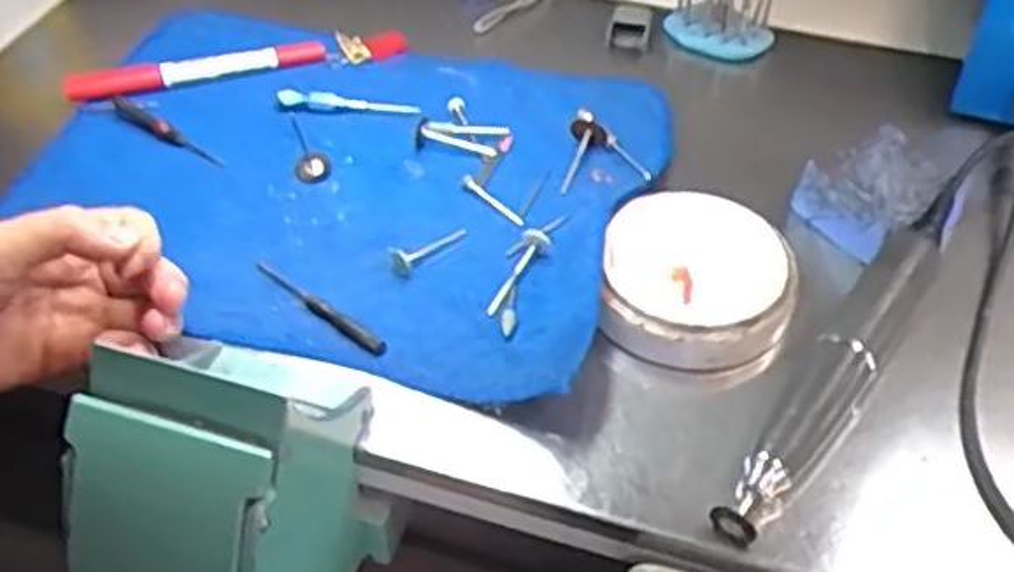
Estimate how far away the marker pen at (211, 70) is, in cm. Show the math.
Edges: (62, 90), (327, 53)
True size across the line of sight ~ 14.7 cm
Apparent size = sqrt((327 - 62)**2 + (90 - 53)**2) = 268 px
Focal length ~ 1060 px
Distance = focal length * true size / apparent size = 1060 * 14.7 / 268 = 58.1 cm
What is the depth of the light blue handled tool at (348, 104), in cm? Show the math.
Edges: (276, 98), (418, 107)
True size across the line of sight ~ 7.6 cm
Apparent size = sqrt((418 - 276)**2 + (107 - 98)**2) = 142 px
Distance = focal length * true size / apparent size = 1060 * 7.6 / 142 = 56.7 cm
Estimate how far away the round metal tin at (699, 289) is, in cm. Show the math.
Edges: (601, 289), (798, 289)
True size across the line of sight ~ 8.7 cm
Apparent size = 798 - 601 = 197 px
Distance = focal length * true size / apparent size = 1060 * 8.7 / 197 = 46.8 cm
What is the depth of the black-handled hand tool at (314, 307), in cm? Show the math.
Edges: (257, 262), (384, 353)
True size across the line of sight ~ 6.9 cm
Apparent size = sqrt((384 - 257)**2 + (353 - 262)**2) = 156 px
Distance = focal length * true size / apparent size = 1060 * 6.9 / 156 = 46.9 cm
